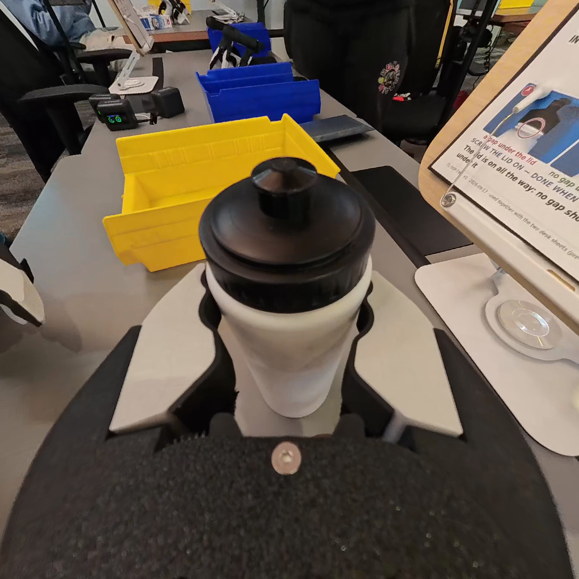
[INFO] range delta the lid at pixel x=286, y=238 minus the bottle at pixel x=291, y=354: -3.0 centimeters
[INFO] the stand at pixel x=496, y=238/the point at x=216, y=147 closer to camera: The stand at pixel x=496, y=238
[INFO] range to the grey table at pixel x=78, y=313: 30.5 centimeters
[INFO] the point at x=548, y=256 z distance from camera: 16.8 centimeters
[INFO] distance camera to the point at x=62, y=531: 4.3 centimeters
